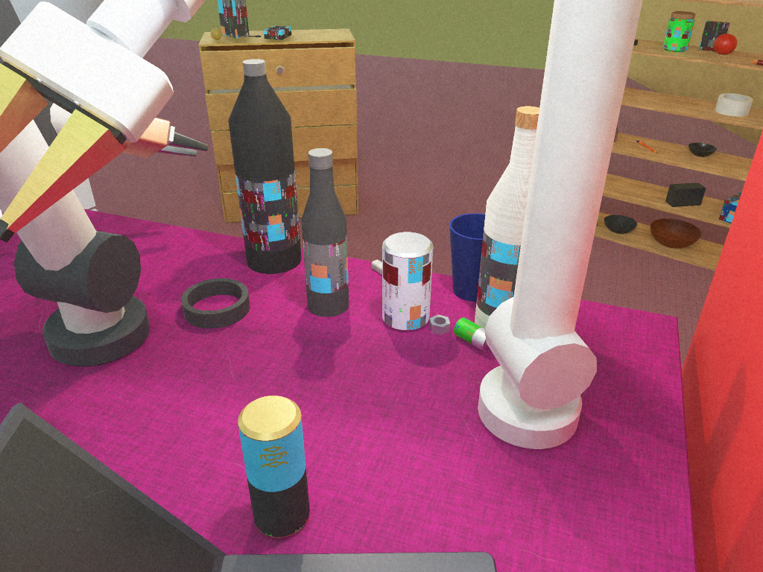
Does the can @ (275,465) surpass 5in in width?
[A] No [B] Yes
Answer:
A
what is distance of the nut to the camera
[A] 15.1in [B] 33.1in
Answer:
B
If you measured the bottle @ (264,174) with a tape, what would you get along its longest side?
[A] 8.2in [B] 12.4in [C] 5.4in [D] 3.6in
Answer:
B
will need to grip the bottle @ (264,174), how wide is it
[A] 3.4in [B] 6.0in
Answer:
A
How far off is the bottle @ (264,174) from whoever took this picture?
[A] 17.1in [B] 24.5in [C] 50.1in [D] 35.0in
Answer:
D
